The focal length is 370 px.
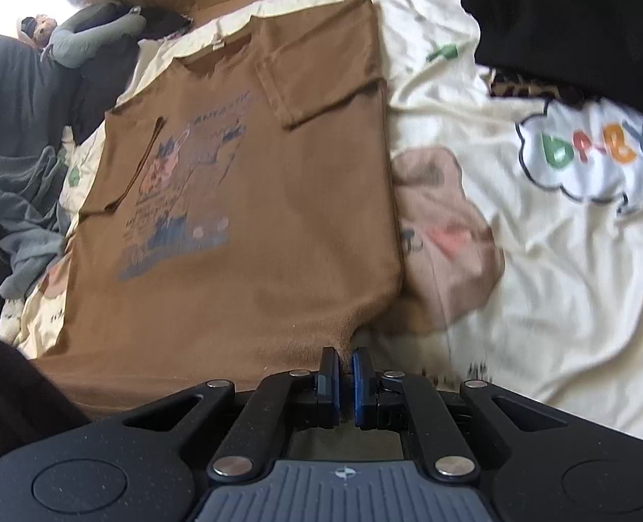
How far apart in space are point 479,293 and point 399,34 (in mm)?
353

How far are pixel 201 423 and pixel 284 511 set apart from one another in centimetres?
3.1

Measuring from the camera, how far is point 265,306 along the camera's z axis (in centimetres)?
34.7

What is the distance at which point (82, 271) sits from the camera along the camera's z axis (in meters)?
0.53

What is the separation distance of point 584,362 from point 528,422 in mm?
211

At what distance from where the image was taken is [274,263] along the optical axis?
1.173ft

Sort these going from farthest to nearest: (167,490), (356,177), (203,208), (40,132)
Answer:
(40,132)
(203,208)
(356,177)
(167,490)

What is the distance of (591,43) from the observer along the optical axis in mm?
241

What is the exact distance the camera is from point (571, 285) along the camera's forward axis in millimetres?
245

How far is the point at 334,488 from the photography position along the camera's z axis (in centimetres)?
5.2

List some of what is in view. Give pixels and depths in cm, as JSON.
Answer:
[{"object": "cream bedsheet", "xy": [580, 248], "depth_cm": 25.1}]

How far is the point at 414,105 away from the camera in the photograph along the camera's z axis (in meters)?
0.36

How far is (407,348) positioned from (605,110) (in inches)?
11.67

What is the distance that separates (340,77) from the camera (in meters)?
0.42

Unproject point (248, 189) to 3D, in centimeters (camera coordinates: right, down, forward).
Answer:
(-8.1, -7.9, 40.8)

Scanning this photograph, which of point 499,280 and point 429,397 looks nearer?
point 429,397

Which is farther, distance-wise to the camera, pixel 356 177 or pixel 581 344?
pixel 356 177

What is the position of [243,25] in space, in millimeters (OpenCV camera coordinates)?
(-154, -442, 599)
